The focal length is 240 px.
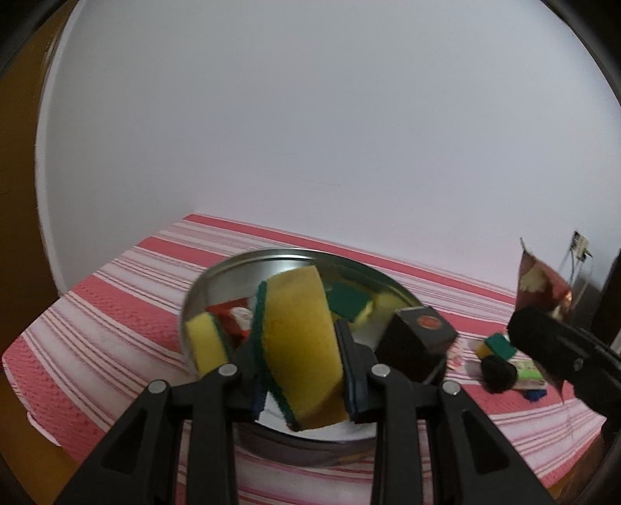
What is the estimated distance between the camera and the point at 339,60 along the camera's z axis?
1.323ft

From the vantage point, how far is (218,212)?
2.049 ft

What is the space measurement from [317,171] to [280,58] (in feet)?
1.036

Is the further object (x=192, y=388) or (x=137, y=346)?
(x=137, y=346)

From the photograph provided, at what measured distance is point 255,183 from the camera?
575mm

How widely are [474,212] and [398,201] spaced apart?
0.720ft

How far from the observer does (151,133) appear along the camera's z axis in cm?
54.6

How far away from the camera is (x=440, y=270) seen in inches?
22.85

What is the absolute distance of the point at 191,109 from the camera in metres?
0.505

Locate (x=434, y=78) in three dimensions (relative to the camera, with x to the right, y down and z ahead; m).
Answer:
(0.306, -0.433, 0.373)

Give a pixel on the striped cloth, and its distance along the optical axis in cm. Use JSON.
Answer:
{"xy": [117, 311], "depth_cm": 27.8}

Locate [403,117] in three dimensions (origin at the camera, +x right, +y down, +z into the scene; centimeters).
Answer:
(22.5, -33.2, 44.2)

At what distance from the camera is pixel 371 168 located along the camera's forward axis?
20.15 inches

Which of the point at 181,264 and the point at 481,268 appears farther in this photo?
the point at 481,268

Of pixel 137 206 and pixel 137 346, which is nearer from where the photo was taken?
pixel 137 346

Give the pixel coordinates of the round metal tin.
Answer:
(217, 268)

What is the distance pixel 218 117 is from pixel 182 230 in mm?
313

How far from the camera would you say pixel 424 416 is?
66 millimetres

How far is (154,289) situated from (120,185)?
603 millimetres
